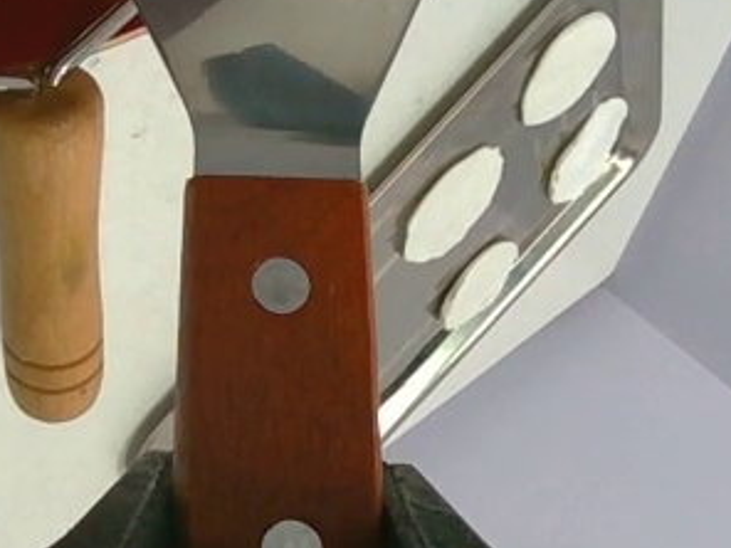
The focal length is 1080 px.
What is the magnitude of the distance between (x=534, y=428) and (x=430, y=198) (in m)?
0.36

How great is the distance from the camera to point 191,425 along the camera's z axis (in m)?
0.12

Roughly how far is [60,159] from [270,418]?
14.9 cm

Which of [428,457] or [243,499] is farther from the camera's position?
[428,457]

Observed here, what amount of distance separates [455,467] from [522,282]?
0.17m

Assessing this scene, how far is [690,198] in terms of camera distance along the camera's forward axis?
837mm

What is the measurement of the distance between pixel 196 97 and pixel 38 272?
0.15 meters

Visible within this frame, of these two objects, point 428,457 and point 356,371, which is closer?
point 356,371

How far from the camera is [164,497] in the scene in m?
0.12

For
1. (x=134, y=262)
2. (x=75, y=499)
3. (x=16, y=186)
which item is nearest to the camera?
(x=16, y=186)

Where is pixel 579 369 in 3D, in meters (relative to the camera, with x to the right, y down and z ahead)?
(0.171, 0.078, 0.880)

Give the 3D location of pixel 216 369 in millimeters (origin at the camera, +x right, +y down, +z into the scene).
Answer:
(-17, 11, 122)

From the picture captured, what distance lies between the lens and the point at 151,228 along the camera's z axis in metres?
0.37

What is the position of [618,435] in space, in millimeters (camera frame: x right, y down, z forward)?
(195, 127, 842)

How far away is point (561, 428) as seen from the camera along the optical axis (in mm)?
837

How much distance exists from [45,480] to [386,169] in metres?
0.20

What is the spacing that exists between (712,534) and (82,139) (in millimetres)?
671

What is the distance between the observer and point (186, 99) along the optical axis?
5.56 inches

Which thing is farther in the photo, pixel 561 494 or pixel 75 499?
pixel 561 494

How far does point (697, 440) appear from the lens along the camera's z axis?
33.50 inches

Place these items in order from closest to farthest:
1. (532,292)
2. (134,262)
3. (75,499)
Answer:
(134,262) < (75,499) < (532,292)

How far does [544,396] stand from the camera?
85.4 cm

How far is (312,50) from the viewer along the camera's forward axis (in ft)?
0.47
